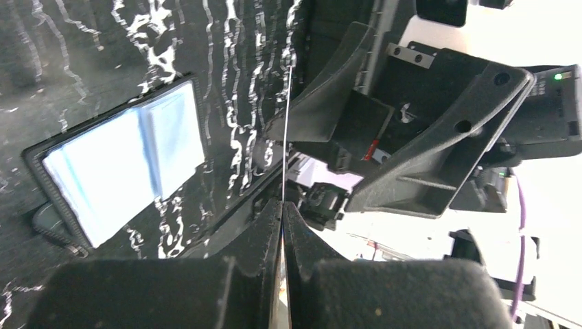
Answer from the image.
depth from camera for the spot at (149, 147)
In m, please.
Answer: It's 0.260 metres away.
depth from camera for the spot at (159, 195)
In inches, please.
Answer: I'd say 11.6 inches.
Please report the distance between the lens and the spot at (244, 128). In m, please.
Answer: 0.421 metres, roughly.
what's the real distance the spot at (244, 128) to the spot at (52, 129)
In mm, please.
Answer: About 251 millimetres apart.
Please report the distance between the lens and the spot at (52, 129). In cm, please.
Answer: I'd estimate 19.1 centimetres.
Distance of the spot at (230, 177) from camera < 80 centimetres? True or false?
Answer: true
